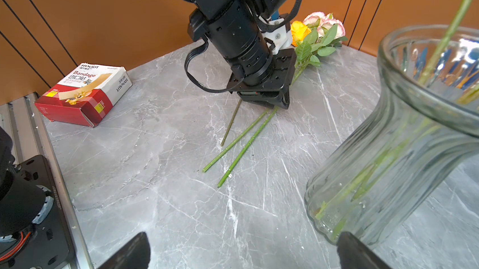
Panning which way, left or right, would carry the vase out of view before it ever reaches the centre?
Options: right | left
left
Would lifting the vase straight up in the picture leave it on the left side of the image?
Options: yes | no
no
